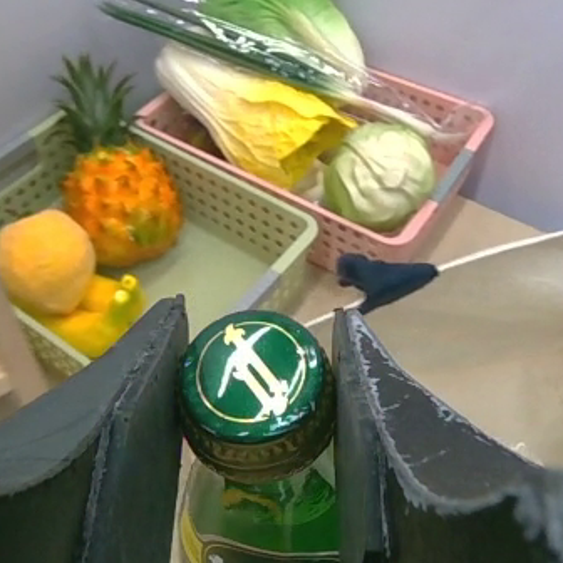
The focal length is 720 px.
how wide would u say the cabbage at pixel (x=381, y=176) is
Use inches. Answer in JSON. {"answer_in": 3.3}
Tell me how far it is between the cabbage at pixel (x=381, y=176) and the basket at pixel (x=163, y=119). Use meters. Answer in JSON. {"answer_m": 0.255}
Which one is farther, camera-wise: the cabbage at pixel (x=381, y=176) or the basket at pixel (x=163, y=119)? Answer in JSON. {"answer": "basket"}
